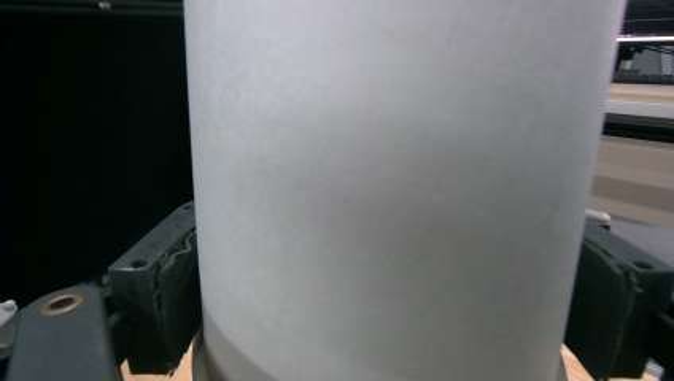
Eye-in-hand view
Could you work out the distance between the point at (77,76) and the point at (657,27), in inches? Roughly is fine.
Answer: 77 inches
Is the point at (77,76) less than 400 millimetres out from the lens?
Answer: nope
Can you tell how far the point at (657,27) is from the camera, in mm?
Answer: 1316 millimetres
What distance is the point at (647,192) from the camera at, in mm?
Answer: 1182 millimetres
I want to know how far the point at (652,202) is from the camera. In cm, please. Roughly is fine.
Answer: 118 centimetres
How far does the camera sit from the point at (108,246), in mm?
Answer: 962 millimetres
